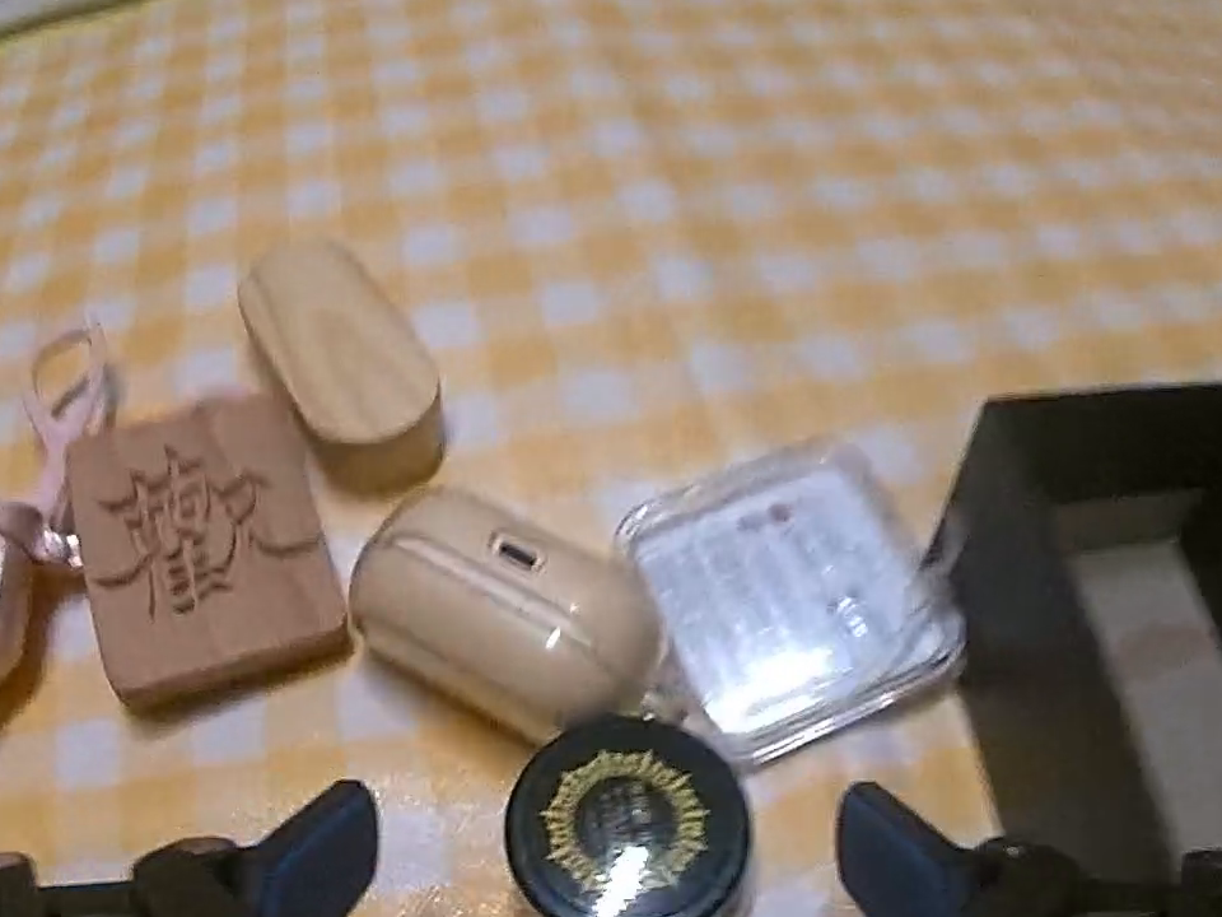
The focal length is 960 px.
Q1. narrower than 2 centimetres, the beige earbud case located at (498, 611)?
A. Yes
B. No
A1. B. No

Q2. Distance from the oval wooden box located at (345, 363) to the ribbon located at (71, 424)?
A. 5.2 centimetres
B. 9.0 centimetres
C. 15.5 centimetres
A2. B. 9.0 centimetres

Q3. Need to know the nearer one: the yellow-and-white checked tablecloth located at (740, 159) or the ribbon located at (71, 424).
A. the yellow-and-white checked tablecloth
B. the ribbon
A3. B. the ribbon

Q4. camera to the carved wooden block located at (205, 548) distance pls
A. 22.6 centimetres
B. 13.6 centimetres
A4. A. 22.6 centimetres

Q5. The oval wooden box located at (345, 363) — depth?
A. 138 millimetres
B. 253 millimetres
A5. B. 253 millimetres

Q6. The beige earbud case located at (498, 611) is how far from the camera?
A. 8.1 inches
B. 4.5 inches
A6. A. 8.1 inches

